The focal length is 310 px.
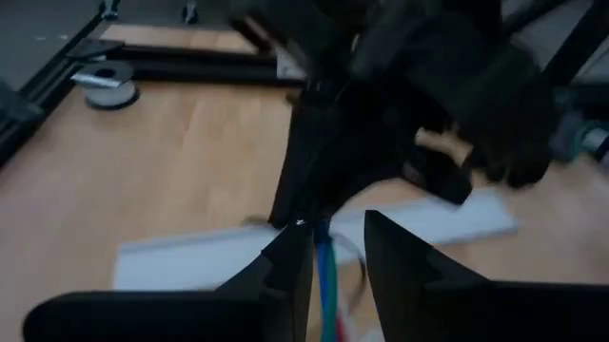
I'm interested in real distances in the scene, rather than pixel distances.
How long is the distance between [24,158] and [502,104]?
43.2cm

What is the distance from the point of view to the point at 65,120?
0.372 meters

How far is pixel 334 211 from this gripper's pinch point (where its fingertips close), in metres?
0.062

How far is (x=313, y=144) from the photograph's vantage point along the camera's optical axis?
0.524 feet

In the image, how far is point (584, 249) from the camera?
12.75 inches

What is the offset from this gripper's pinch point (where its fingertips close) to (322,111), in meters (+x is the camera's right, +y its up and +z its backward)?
(-0.002, 0.051, -0.050)

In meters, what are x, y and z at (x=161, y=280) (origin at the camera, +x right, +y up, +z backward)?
(-0.120, -0.089, -0.254)

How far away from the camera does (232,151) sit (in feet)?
1.208

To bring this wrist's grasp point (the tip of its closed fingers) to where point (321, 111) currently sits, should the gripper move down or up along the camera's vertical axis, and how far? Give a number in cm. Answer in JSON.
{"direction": "up", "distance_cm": 5.1}

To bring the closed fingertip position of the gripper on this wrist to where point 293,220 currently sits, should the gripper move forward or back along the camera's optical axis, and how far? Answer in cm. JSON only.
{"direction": "forward", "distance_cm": 5.6}

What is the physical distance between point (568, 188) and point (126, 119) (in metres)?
0.569

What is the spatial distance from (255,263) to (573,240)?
1.320 ft

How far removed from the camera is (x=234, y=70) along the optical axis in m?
0.461

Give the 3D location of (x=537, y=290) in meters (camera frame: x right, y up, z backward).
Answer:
(0.027, -0.014, -0.035)

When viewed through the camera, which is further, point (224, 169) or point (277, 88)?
point (277, 88)

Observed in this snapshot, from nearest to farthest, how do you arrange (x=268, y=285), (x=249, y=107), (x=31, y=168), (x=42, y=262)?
(x=268, y=285)
(x=42, y=262)
(x=31, y=168)
(x=249, y=107)

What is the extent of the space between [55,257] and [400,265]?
0.302 m

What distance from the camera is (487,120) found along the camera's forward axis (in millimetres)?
125

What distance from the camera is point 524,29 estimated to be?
422mm

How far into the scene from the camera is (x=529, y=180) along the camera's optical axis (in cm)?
37.7

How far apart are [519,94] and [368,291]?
200 mm

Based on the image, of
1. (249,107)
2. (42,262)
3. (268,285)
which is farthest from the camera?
(249,107)

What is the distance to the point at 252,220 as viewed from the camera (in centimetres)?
30.3

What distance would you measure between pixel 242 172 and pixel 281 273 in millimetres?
292

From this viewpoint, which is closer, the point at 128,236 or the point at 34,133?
the point at 128,236

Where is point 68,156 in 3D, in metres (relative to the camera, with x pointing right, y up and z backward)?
(-0.260, 0.019, -0.334)

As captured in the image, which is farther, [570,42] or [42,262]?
[570,42]
